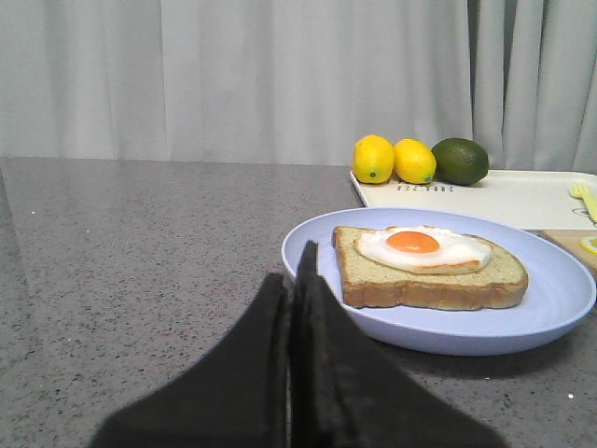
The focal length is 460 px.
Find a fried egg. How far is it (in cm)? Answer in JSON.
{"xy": [422, 249], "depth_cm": 35.0}
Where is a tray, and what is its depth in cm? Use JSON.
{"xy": [520, 200], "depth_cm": 60.7}
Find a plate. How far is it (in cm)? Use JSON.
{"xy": [558, 298], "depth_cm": 33.3}
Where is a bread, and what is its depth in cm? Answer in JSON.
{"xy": [371, 284], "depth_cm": 32.0}
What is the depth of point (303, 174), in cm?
73.0
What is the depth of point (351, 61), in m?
0.740
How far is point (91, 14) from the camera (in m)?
0.704
